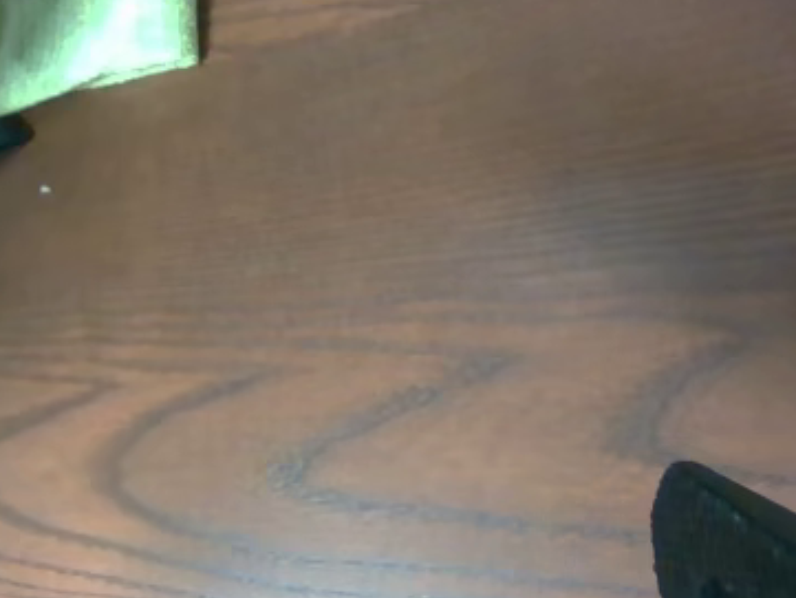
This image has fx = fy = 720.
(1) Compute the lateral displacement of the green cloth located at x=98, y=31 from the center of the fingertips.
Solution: 0.116m to the left.
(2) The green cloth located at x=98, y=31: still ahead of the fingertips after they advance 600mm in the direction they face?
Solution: No.
